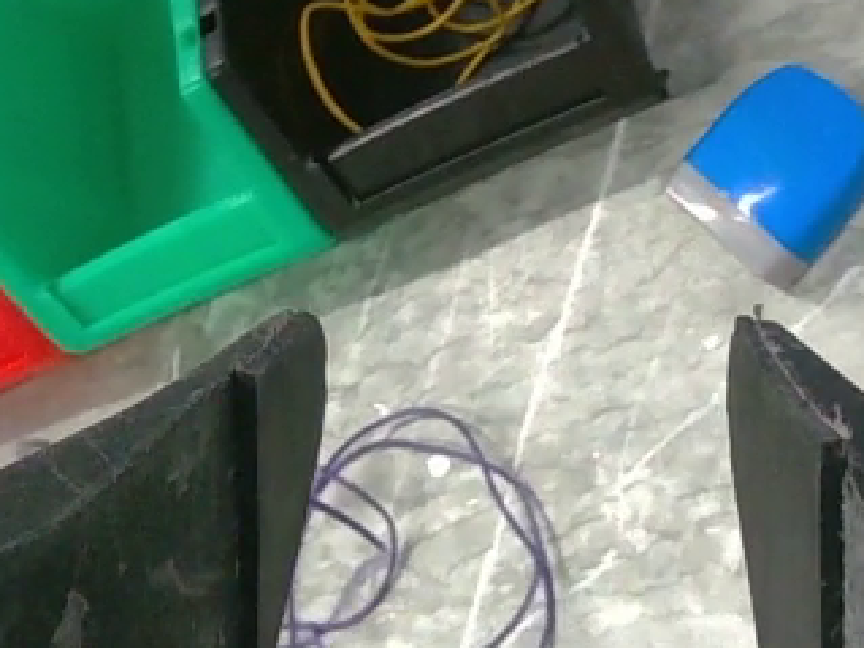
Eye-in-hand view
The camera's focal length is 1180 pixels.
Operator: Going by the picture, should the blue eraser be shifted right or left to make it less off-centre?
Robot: left
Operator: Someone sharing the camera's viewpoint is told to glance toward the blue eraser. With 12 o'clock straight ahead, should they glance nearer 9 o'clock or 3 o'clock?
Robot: 3 o'clock
